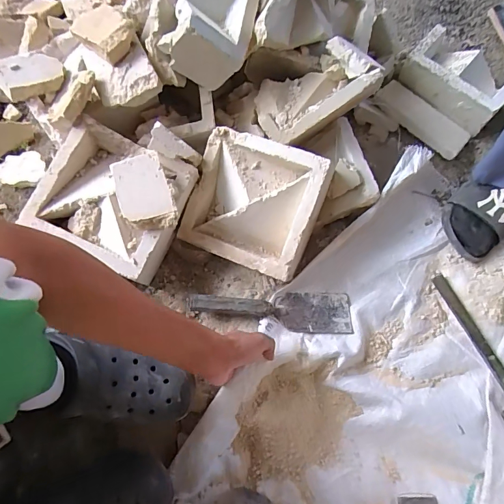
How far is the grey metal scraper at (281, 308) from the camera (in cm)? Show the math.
Edge pixels: (190, 310), (350, 310)
Real span: about 26.3 cm
Span in pixels = 350 - 190 = 160 px
Focal length: about 370 px
Distance from the camera = focal length * real span / span in pixels = 370 * 26.3 / 160 = 60.8 cm
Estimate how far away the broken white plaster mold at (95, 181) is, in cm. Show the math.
Edge pixels: (45, 172), (173, 237)
Real span: about 22.2 cm
Span in pixels = sqrt((173 - 45)^2 + (237 - 172)^2) = 144 px
Distance from the camera = focal length * real span / span in pixels = 370 * 22.2 / 144 = 57.0 cm
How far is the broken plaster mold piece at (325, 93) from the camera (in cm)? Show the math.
Edge pixels: (261, 128), (368, 55)
Real span: about 22.4 cm
Span in pixels = sqrt((368 - 261)^2 + (128 - 55)^2) = 130 px
Distance from the camera = focal length * real span / span in pixels = 370 * 22.4 / 130 = 63.8 cm
